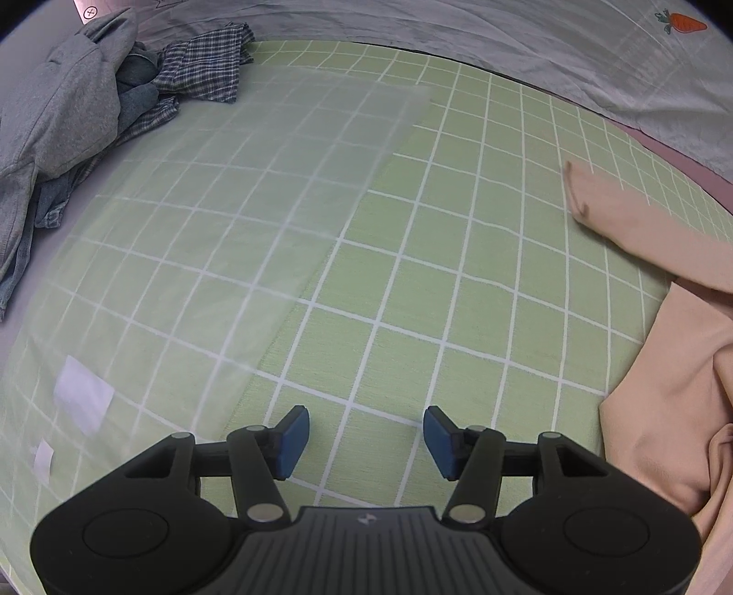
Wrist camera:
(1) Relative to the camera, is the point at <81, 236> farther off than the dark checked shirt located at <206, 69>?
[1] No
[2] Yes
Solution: 1
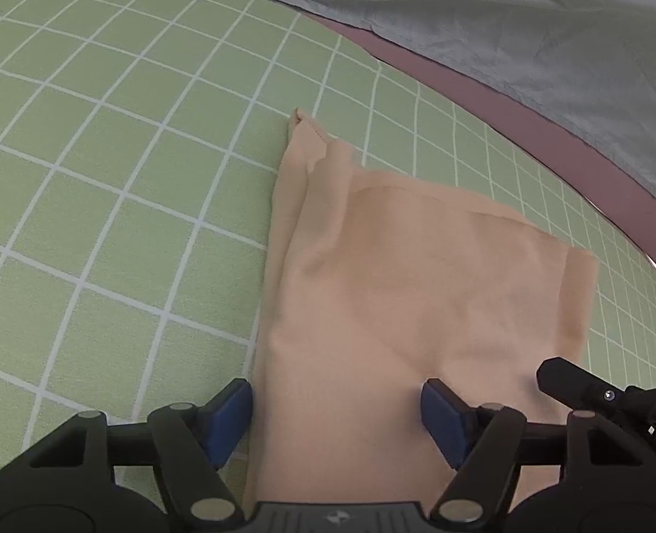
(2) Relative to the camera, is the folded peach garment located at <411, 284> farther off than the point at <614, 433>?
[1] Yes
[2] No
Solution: 1
